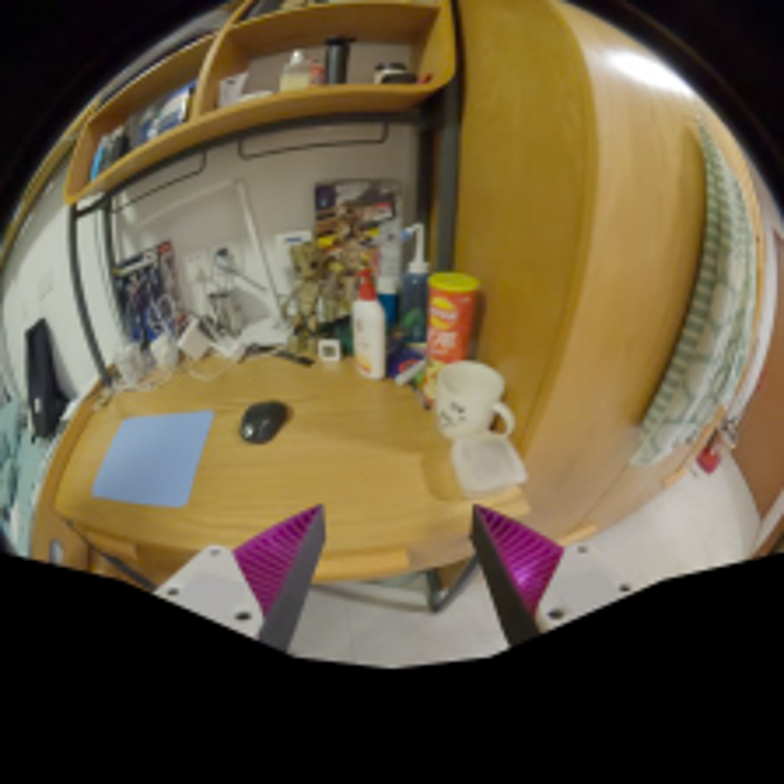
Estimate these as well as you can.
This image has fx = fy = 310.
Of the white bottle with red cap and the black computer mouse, the white bottle with red cap is taller.
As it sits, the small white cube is 3.7 centimetres tall.
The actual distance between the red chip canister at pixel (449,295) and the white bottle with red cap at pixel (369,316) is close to 15.4 centimetres.
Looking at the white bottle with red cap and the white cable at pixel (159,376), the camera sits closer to the white bottle with red cap.
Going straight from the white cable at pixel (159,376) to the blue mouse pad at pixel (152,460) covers 30.7 centimetres.
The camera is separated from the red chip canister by 39.7 centimetres.
